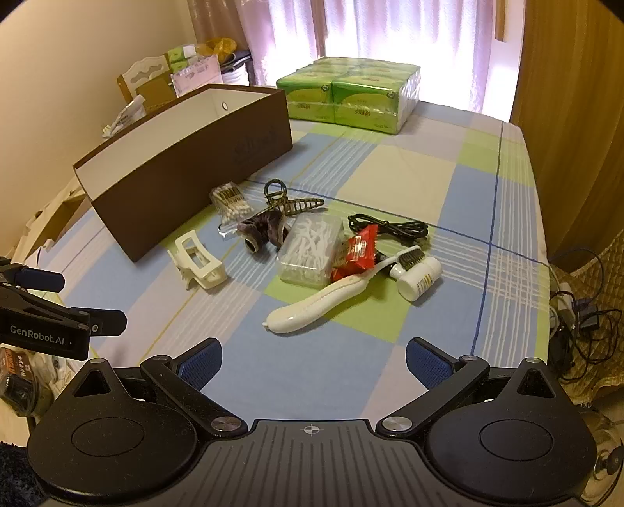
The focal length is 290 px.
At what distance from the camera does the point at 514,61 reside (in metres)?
0.764

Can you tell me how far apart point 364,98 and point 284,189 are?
10.16 inches

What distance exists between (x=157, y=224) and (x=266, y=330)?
0.742 feet

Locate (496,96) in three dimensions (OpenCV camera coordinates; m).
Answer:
(0.876, -0.823, 0.995)

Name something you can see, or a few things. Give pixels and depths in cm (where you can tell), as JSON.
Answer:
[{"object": "black cable", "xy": [390, 226]}, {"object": "white electric toothbrush", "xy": [332, 300], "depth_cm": 27.7}, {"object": "white bottle", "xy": [419, 279], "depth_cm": 27.0}, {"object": "dark scrunchie", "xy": [263, 230], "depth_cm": 33.5}]

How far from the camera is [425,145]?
18.40 inches

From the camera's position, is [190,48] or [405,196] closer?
[405,196]

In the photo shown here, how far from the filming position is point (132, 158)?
1.554 feet

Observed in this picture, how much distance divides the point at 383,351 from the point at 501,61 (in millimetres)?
1380

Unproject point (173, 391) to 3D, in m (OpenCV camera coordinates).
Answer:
(-0.038, 0.033, 0.068)

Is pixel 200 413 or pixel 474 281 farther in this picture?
pixel 474 281

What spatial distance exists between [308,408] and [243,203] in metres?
0.275

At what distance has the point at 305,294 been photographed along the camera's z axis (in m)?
0.305

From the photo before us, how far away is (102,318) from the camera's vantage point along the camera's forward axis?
0.534ft

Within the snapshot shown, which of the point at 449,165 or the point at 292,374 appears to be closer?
the point at 292,374

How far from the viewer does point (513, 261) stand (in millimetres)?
299

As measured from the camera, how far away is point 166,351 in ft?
0.900

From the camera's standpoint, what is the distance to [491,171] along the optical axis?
0.410 m
